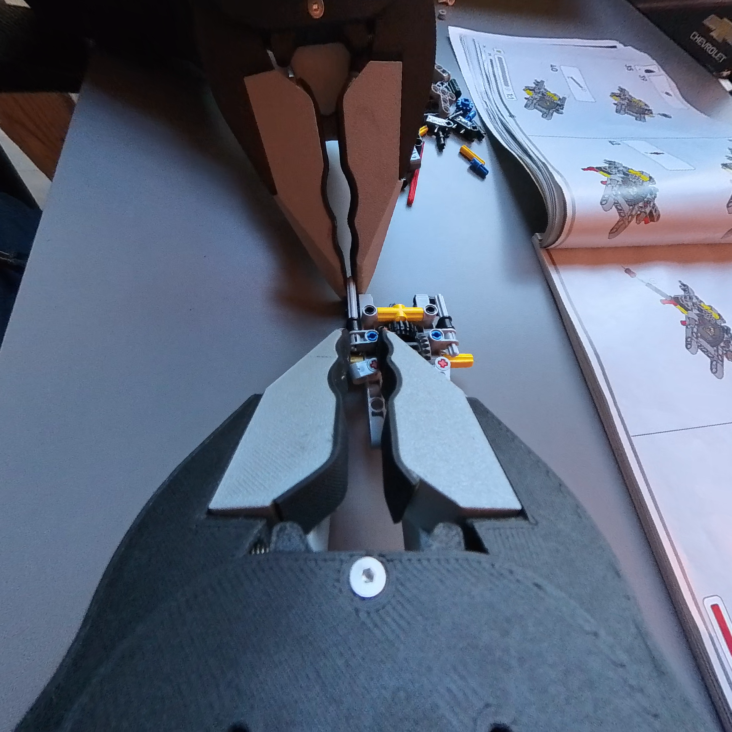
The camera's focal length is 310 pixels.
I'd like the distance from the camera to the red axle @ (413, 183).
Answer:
21.5 centimetres or so.
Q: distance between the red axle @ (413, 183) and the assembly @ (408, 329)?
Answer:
That's roughly 12.4 centimetres.
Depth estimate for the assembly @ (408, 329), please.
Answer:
It's 15.7 centimetres away.
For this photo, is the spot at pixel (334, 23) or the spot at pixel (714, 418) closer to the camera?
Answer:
The spot at pixel (334, 23), I think.
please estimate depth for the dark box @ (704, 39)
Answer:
I'd say 31.4 centimetres.
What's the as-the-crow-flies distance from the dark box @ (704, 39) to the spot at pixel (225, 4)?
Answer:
My estimate is 49.2 centimetres.
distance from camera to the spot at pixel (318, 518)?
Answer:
I'd estimate 7.2 centimetres.
